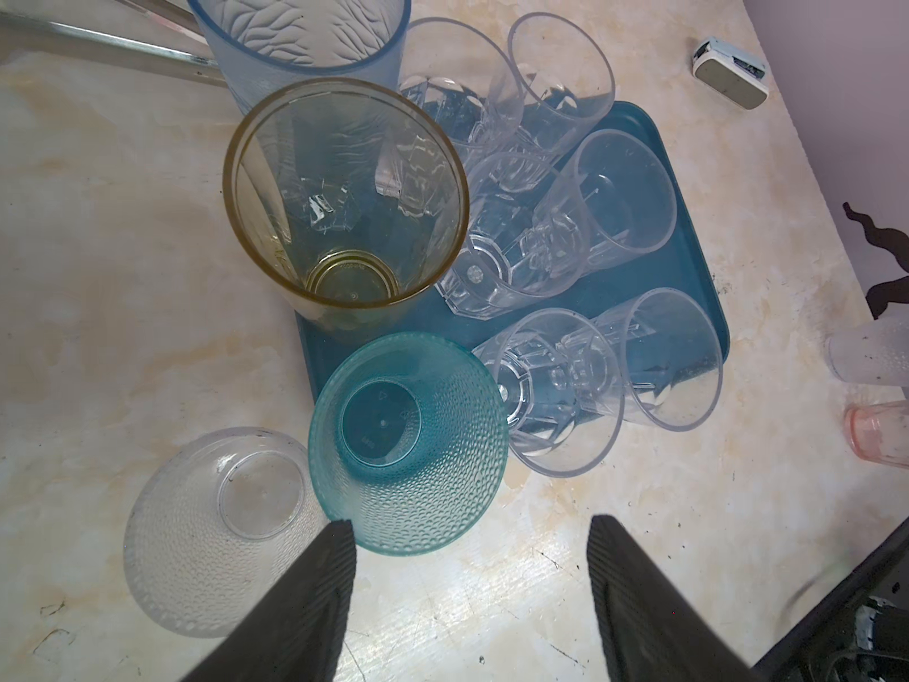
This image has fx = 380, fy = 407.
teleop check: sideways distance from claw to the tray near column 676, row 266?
Right by 8.3 inches.

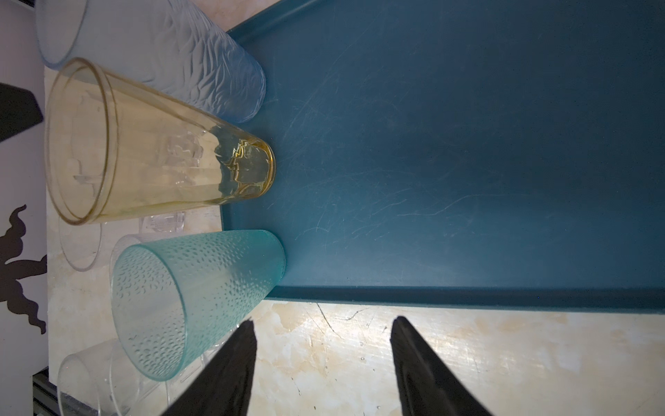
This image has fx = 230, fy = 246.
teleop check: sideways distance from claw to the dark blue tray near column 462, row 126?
Right by 4.1 inches.

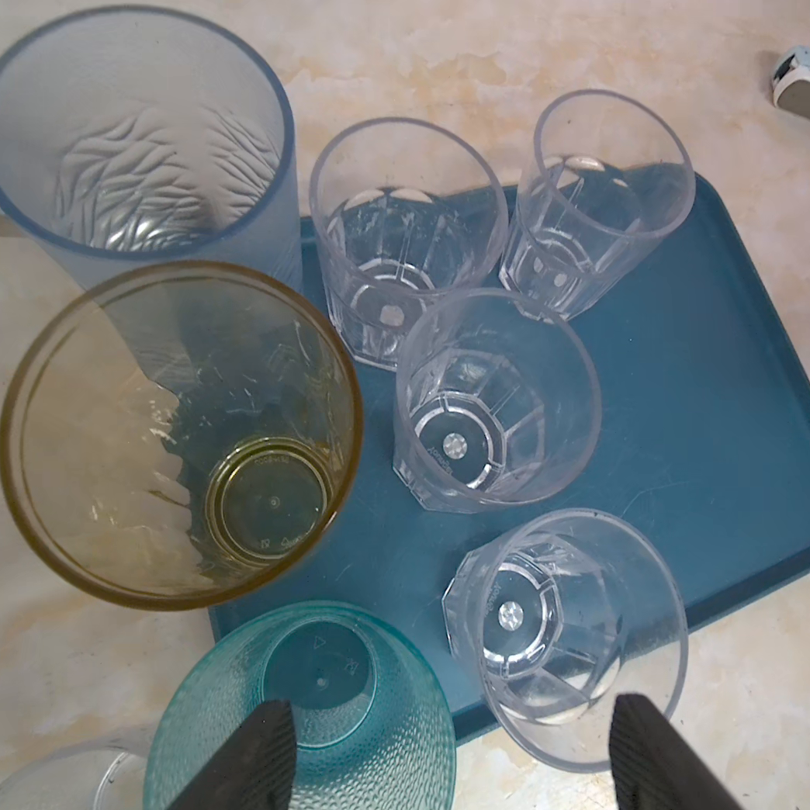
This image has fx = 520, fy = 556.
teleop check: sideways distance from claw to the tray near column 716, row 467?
Right by 6.7 inches.

